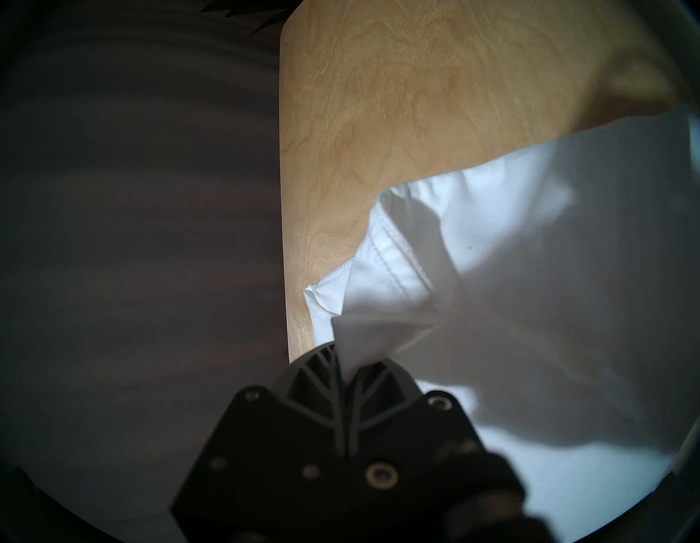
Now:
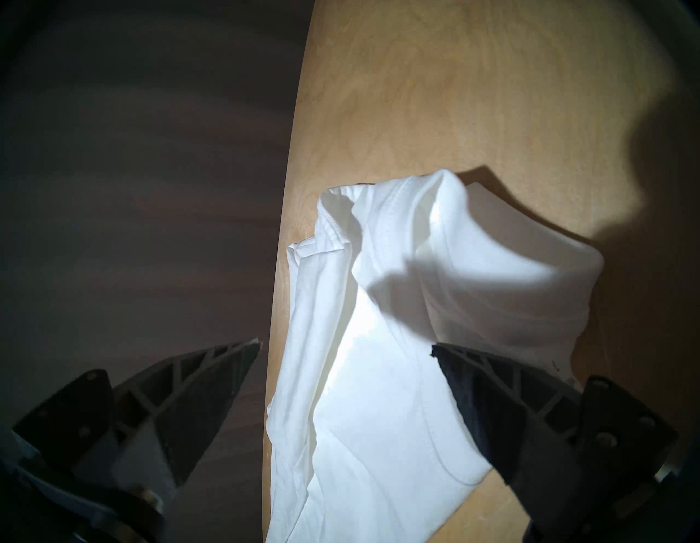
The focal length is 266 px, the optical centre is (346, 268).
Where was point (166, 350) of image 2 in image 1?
[168, 447]
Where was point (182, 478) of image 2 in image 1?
on the gripper
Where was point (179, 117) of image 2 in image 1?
[149, 198]
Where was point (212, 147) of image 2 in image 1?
[186, 223]
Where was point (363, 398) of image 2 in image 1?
hidden
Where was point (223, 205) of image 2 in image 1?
[205, 279]
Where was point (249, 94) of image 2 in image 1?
[215, 167]
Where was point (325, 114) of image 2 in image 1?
[318, 152]
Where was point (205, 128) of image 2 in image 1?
[176, 205]
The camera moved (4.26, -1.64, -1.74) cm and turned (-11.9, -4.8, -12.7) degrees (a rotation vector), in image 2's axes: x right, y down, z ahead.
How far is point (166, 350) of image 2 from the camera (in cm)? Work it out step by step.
Same point in image 1: (168, 447)
Lens distortion: too large to triangulate
Depth by eye ≈ 77.6 cm
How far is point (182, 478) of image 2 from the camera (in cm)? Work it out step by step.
Same point in image 1: it moves with the camera, so can't triangulate
Depth by eye ≈ 6.1 cm
